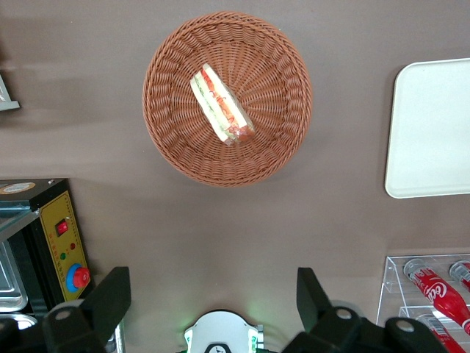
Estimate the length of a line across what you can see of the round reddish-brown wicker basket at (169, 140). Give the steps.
True size ≈ 29.0 cm
Edge pixels: (142, 99), (311, 99)
Apparent size = 311 − 142 = 169 px
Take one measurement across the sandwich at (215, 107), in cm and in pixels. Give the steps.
True size ≈ 5.2 cm
Edge pixels: (205, 114), (233, 96)
Apparent size = √((233 − 205)² + (114 − 96)²) = 33 px
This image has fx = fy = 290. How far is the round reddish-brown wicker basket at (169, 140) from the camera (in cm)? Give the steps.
Distance = focal length × true size / apparent size = 290 × 29.0 / 169 = 49.8 cm
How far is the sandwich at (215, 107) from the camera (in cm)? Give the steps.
Distance = focal length × true size / apparent size = 290 × 5.2 / 33 = 45.7 cm
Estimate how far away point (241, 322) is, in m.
0.690
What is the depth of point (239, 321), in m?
0.691
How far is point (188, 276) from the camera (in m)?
0.681
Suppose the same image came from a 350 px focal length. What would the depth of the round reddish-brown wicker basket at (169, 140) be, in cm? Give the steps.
Distance = focal length × true size / apparent size = 350 × 29.0 / 169 = 60.1 cm
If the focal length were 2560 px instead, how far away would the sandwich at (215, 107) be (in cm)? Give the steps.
Distance = focal length × true size / apparent size = 2560 × 5.2 / 33 = 403.4 cm
